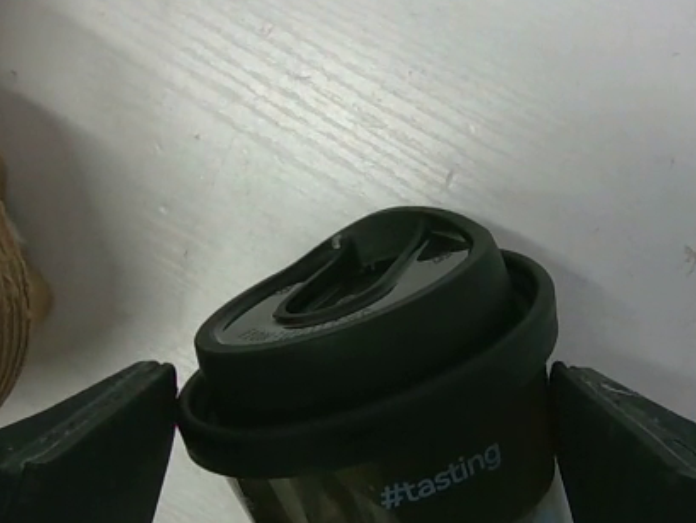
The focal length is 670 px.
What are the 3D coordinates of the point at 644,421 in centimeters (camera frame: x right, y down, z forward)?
(4.8, 2.6, 10.6)

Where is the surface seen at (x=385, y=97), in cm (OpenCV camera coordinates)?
(1.1, -4.7, 19.4)

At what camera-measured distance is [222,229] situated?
0.208 meters

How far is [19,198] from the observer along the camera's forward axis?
0.725 ft

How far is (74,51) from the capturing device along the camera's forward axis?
0.212m

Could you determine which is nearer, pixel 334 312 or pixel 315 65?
pixel 334 312

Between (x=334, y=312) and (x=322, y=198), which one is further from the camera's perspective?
(x=322, y=198)

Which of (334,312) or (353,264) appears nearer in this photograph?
(334,312)

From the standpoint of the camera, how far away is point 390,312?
116mm

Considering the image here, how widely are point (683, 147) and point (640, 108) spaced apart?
16 millimetres

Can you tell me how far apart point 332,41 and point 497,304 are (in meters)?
0.105

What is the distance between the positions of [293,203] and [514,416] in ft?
0.338

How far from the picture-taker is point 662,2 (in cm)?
17.7

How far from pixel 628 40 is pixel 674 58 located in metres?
0.013

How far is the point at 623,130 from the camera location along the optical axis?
0.182 meters

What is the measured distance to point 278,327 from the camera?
0.431ft

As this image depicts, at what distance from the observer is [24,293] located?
0.577 feet

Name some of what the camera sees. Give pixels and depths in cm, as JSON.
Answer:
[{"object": "takeout coffee", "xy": [368, 377], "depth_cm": 11.4}]
